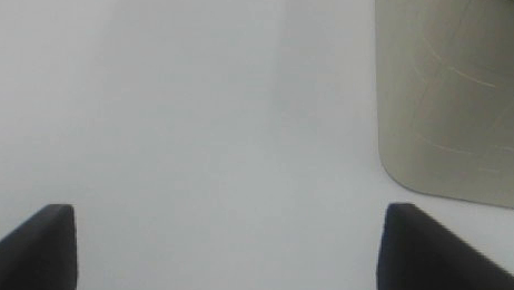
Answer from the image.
Input: If the hand keeps moving straight where it points, how far until the fingertips are level with the beige rounded bin at (472, 73)?
Output: About 183 mm.
Input: Does the beige rounded bin at (472, 73) lie left or right of the jaws?
Output: Right.
